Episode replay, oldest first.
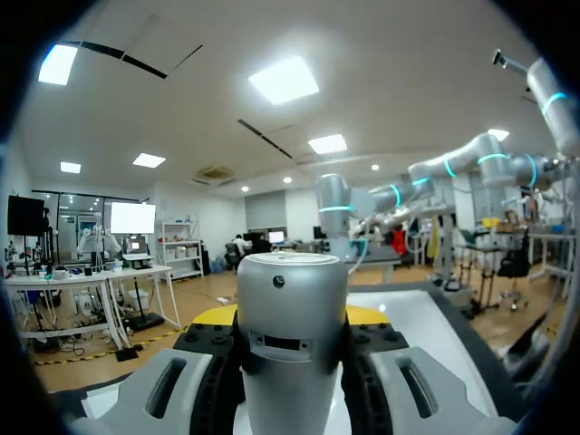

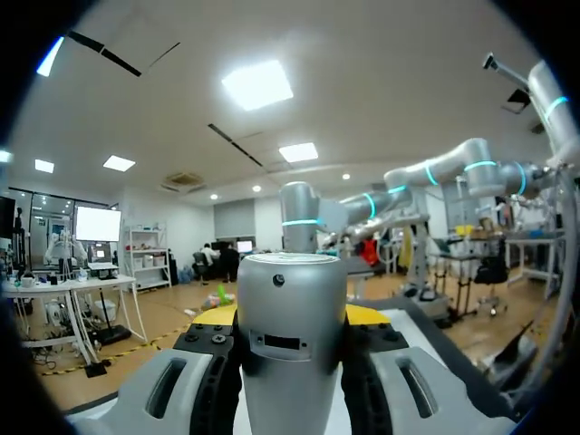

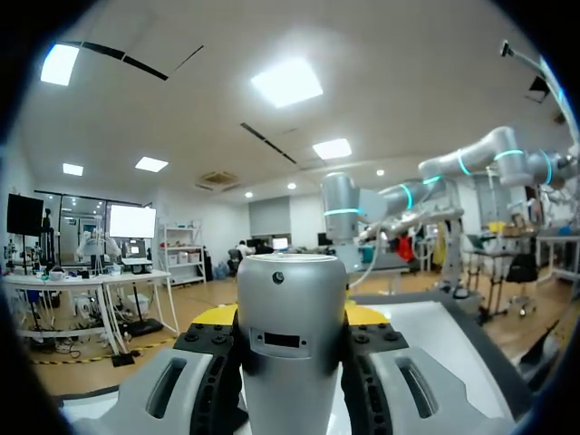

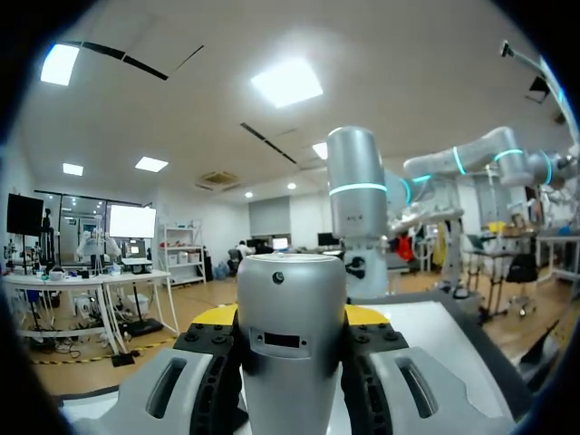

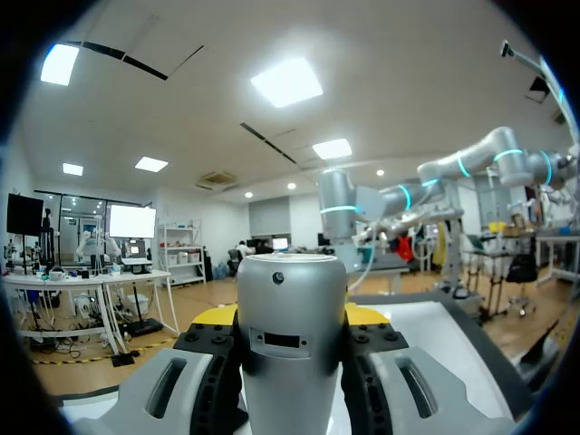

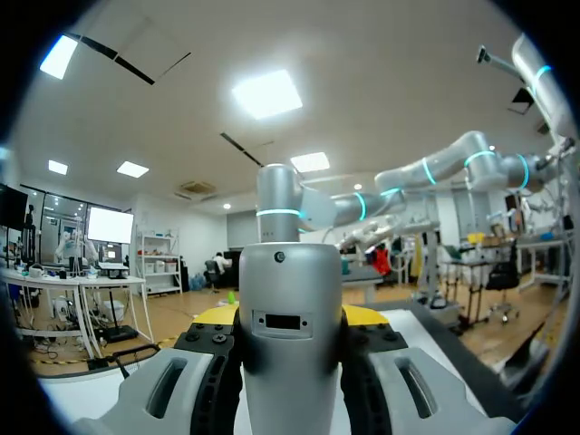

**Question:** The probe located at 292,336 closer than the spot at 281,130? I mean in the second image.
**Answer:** yes

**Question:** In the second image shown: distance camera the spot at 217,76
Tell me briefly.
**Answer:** Approximately 138 centimetres.

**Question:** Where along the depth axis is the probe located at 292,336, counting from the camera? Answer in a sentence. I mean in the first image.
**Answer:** It's 7 centimetres away.

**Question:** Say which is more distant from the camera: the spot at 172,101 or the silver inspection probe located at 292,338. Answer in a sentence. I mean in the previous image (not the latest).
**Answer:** The spot at 172,101 sits farther back.

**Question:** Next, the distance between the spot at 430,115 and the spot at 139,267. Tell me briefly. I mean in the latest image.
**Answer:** ~628 centimetres

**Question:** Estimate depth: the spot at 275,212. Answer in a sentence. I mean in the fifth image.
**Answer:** That's 556 centimetres.

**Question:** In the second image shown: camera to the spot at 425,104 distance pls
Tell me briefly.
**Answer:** Around 175 centimetres.

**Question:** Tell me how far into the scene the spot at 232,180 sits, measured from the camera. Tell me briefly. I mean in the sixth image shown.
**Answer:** 396 centimetres.

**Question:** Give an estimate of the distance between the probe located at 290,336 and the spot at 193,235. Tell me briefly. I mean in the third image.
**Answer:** Roughly 542 centimetres.

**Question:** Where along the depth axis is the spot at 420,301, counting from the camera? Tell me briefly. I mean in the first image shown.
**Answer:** 53 centimetres.

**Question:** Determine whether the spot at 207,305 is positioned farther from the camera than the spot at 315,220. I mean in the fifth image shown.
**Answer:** no

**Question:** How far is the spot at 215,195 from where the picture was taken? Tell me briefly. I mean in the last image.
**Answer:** 468 centimetres or so.

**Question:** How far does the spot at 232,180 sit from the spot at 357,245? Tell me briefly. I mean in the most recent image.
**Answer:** Around 319 centimetres, point to point.

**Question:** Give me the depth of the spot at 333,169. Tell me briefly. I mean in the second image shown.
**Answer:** Around 405 centimetres.

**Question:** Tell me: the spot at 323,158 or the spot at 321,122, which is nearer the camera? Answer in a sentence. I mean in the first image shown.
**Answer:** It looks like the spot at 321,122 is nearer.

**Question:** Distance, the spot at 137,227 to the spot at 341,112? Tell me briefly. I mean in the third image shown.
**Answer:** Best guess: 292 centimetres.

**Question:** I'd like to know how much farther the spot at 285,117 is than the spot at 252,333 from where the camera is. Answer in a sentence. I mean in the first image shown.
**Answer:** The gap is 234 centimetres.

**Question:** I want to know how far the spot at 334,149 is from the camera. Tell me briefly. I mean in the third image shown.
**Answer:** Maybe 326 centimetres.

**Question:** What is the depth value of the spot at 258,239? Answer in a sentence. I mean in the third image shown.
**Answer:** The spot at 258,239 sits about 558 centimetres away.

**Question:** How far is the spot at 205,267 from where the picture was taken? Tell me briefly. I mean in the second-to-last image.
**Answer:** 475 centimetres or so.

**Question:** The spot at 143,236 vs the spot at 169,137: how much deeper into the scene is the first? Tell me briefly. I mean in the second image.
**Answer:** by 156 centimetres

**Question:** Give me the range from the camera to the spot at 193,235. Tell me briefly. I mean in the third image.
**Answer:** Depth: 473 centimetres.

